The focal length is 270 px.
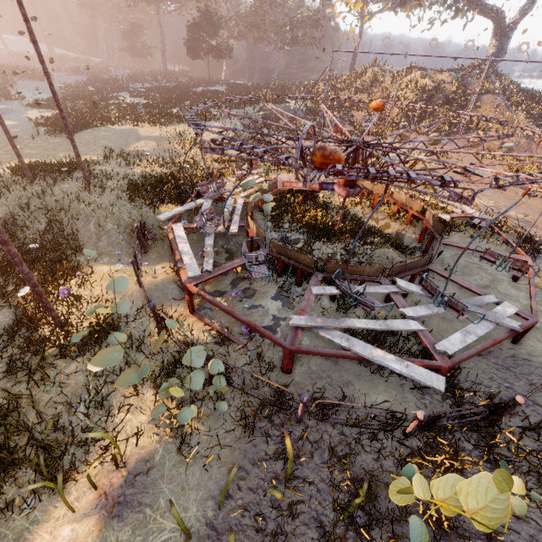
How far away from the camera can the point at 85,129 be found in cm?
1847

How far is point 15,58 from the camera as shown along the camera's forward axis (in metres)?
55.2

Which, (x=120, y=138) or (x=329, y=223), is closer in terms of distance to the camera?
(x=329, y=223)

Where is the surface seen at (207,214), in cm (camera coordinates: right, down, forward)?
(-187, -165, 794)

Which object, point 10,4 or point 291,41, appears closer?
point 291,41

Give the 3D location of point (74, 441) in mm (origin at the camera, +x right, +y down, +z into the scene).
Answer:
(-3568, 3092, 4910)

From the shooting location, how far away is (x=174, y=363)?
20.7 feet

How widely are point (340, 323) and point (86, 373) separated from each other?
565 cm

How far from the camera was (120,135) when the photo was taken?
18.5m

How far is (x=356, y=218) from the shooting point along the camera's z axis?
11.6 metres

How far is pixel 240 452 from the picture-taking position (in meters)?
4.99

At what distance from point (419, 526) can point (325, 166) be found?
5.01 m

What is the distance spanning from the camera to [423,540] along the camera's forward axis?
265cm

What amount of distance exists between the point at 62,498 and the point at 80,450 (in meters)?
1.03

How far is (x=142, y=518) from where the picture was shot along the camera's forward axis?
13.5 feet

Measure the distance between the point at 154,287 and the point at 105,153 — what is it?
37.2 ft

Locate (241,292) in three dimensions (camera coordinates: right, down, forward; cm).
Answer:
(-83, 61, 770)

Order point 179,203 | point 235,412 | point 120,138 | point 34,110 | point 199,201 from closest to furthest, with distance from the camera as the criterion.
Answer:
1. point 235,412
2. point 199,201
3. point 179,203
4. point 120,138
5. point 34,110

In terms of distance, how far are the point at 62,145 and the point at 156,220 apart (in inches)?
430

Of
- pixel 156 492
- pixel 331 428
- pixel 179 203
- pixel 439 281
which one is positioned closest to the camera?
pixel 156 492

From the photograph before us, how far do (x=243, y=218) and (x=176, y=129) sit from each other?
13785mm

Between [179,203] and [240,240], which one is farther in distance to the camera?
[179,203]

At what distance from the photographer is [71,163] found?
1293 centimetres
